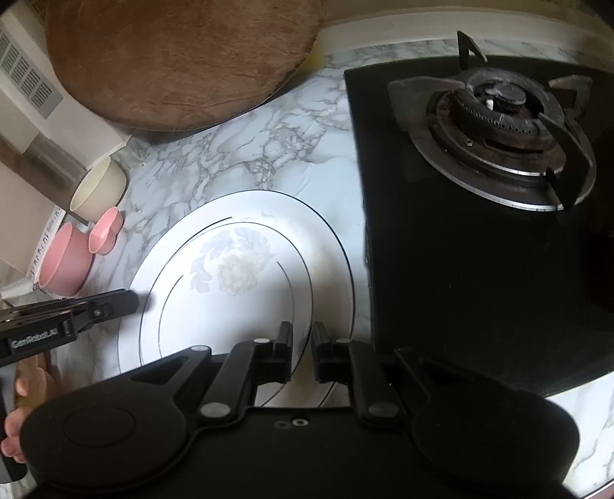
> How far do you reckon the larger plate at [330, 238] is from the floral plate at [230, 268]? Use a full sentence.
The distance of the larger plate at [330, 238] from the floral plate at [230, 268] is about 9.5 centimetres.
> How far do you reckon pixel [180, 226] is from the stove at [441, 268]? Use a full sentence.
The distance of pixel [180, 226] from the stove at [441, 268] is about 22.2 centimetres.
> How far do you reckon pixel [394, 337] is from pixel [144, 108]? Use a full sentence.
The distance of pixel [394, 337] from pixel [144, 108] is about 43.1 centimetres.
